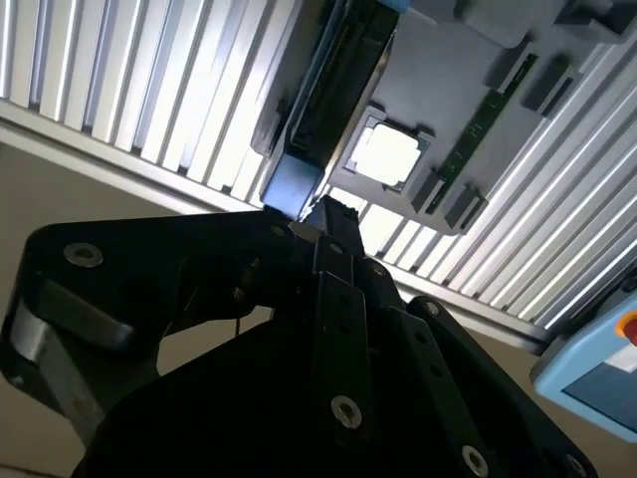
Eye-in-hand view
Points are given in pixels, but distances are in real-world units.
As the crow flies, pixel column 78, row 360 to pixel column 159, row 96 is 11.4 in.
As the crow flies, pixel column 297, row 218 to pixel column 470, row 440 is 5.1 in.
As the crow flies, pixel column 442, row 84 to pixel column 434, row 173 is 2.7 in.
